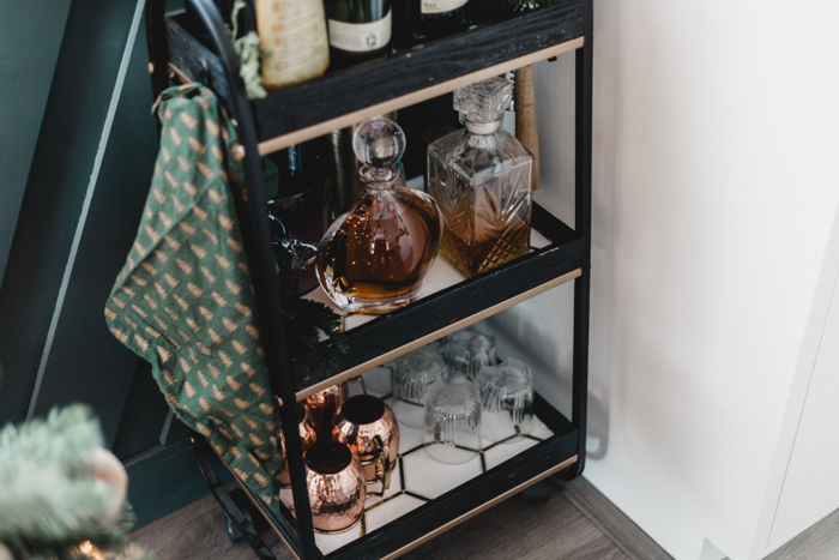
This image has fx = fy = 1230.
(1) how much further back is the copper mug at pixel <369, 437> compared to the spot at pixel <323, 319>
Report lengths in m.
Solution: 0.22 m
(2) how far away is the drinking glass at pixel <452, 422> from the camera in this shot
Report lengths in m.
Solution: 1.56 m
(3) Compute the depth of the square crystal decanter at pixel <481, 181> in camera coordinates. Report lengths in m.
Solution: 1.38 m
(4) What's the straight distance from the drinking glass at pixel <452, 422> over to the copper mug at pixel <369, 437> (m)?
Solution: 0.12 m
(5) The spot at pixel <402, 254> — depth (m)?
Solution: 1.34 m
